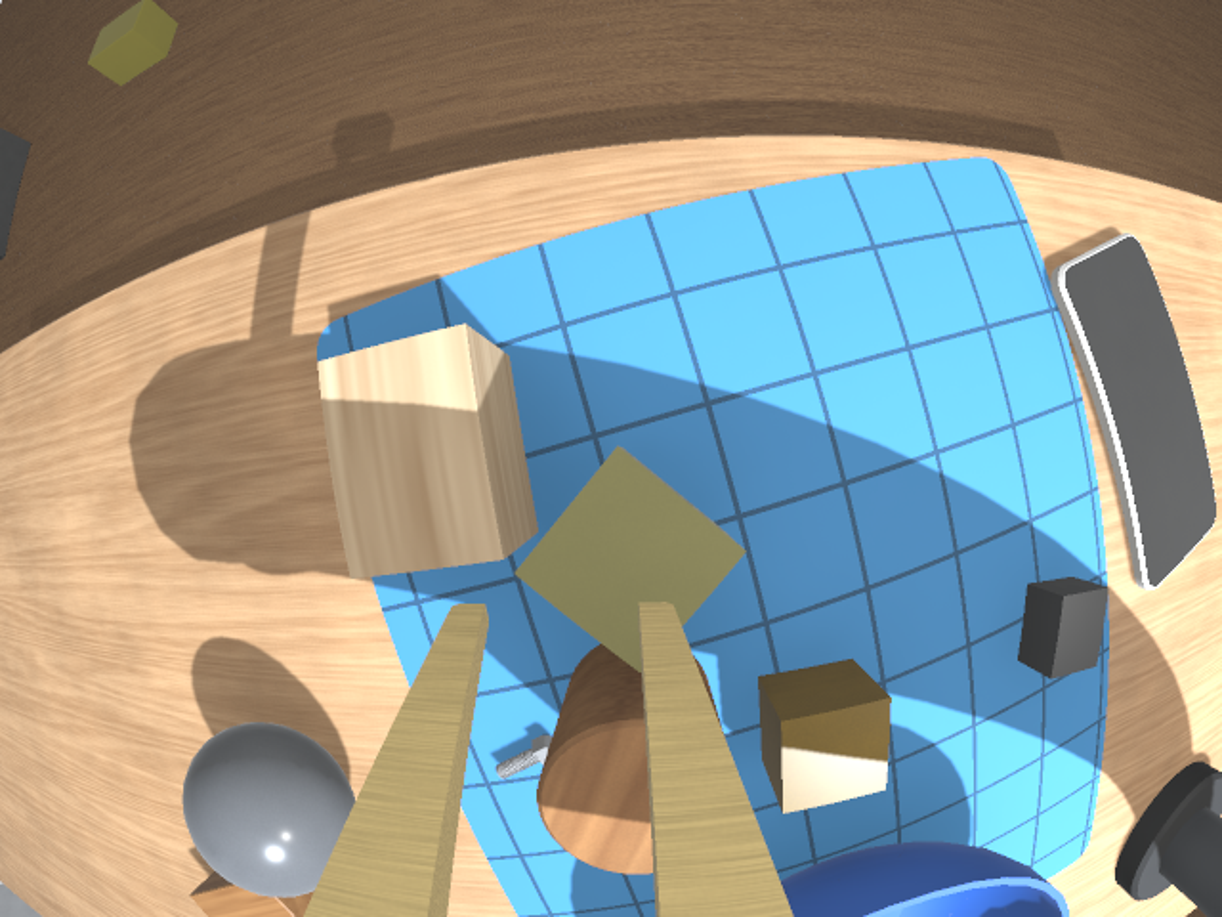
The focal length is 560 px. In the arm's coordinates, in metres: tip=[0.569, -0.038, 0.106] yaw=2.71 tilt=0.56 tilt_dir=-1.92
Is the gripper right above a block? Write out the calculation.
Block: pixel (629, 554)
Going straight down, the gripper lands at: (575, 584)
Error right in the image ≈ 0.013 m
Error up in the image ≈ 0.007 m
Image right, in the arm's axes = (cos(yaw), sin(yaw)) = (cos(2.71), sin(2.71)) = (-0.908, 0.418)
Image up, in the arm's axes = (-sin(yaw), cos(yaw)) = (-0.418, -0.908)
Move = error right * image right + error up * image up = 0.013 * (-0.908, 0.418) + 0.007 * (-0.418, -0.908) = (-0.015, -0.001) m
Goal = tip + move = (0.569, -0.038) + (-0.015, -0.001) = (0.554, -0.039) m
Length of the move = sqrt((-0.015)^2 + (-0.001)^2) = 0.015 m
Lined up (within 0.02 m)? 0.015 < 0.02, so yes
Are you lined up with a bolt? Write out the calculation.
Bolt: pixel (526, 757)
Going straight down, the gripper lands at: (575, 584)
Error right in the image ≈ -0.023 m
Error up in the image ≈ -0.069 m
Image right, in the arm's axes = (cos(yaw), sin(yaw)) = (cos(2.71), sin(2.71)) = (-0.908, 0.418)
Image up, in the arm's axes = (-sin(yaw), cos(yaw)) = (-0.418, -0.908)
Move = error right * image right + error up * image up = -0.023 * (-0.908, 0.418) + (-0.069) * (-0.418, -0.908) = (0.050, 0.053) m
Goal = tip + move = (0.569, -0.038) + (0.050, 0.053) = (0.619, 0.015) m
Length of the move = sqrt(0.050^2 + 0.053^2) = 0.073 m
Lined up (within 0.02 m)? 0.073 >= 0.02, so no
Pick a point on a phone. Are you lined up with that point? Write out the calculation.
Phone: pixel (1140, 402)
Going straight down, the gripper lands at: (575, 584)
Error right in the image ≈ 0.221 m
Error up in the image ≈ 0.048 m
Image right, in the arm's axes = (cos(yaw), sin(yaw)) = (cos(2.71), sin(2.71)) = (-0.908, 0.418)
Image up, in the arm's axes = (-sin(yaw), cos(yaw)) = (-0.418, -0.908)
Move = error right * image right + error up * image up = 0.221 * (-0.908, 0.418) + 0.048 * (-0.418, -0.908) = (-0.221, 0.049) m
Goal = tip + move = (0.569, -0.038) + (-0.221, 0.049) = (0.348, 0.011) m
Length of the move = sqrt((-0.221)^2 + 0.049^2) = 0.226 m
Lined up (within 0.02 m)? 0.226 >= 0.02, so no
